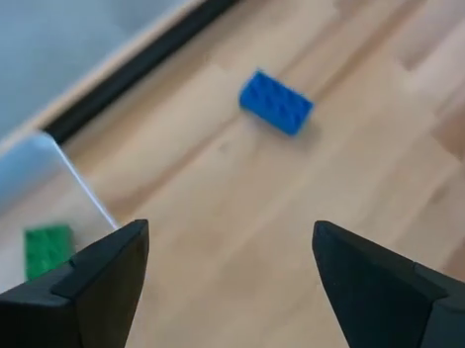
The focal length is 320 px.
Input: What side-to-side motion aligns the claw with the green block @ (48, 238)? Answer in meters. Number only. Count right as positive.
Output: -0.143
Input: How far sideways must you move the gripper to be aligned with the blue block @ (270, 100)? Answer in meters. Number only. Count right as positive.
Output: 0.047
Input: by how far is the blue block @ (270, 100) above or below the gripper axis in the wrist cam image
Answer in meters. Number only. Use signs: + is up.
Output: 0.024
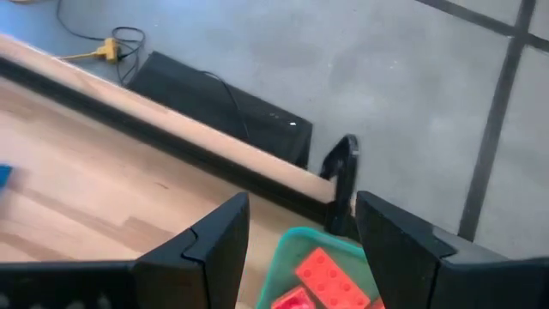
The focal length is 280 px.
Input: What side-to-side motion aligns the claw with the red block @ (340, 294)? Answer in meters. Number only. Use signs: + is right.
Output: 0.042
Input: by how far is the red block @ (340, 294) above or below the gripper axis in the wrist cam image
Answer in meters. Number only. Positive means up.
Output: -0.145
